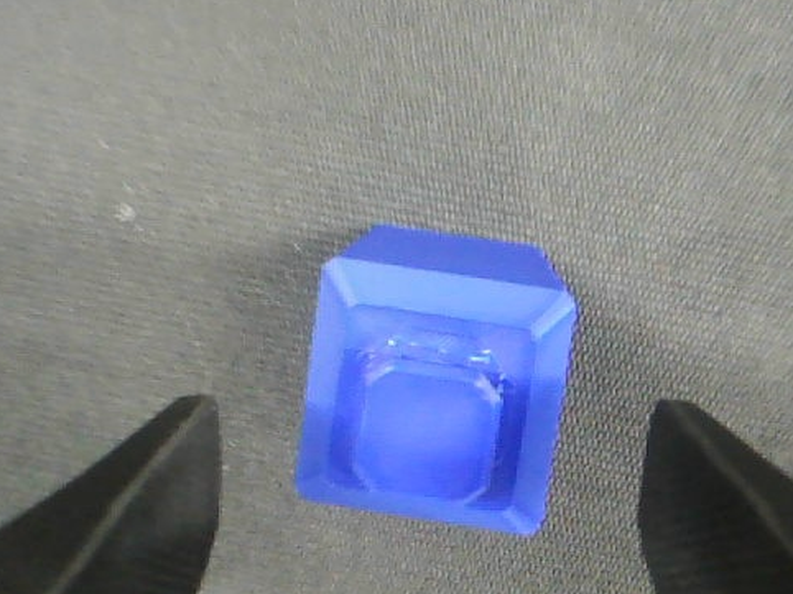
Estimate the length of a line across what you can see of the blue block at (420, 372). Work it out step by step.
Physical size ~ 4.4 cm
Endpoints: (312, 356), (564, 395)
Size in the image = sqrt((564 - 312)**2 + (395 - 356)**2) = 255 px
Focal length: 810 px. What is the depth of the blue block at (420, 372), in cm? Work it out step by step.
Depth = focal length * physical size / size in the image = 810 * 4.4 / 255 = 14.0 cm
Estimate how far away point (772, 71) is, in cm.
20.2
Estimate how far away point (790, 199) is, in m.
0.204
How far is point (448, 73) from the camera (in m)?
0.206
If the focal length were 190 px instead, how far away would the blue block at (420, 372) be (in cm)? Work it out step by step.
Depth = focal length * physical size / size in the image = 190 * 4.4 / 255 = 3.3 cm
